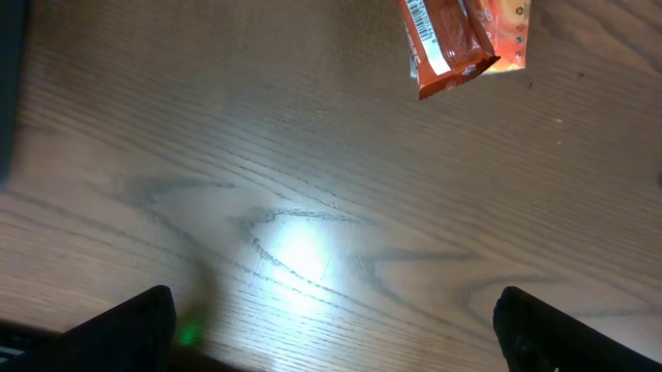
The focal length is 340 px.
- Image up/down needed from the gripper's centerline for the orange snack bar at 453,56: Up
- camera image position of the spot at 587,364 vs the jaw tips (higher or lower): Lower
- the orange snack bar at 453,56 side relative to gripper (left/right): Right
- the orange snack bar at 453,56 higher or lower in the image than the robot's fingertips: Higher
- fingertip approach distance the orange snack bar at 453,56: 14 centimeters
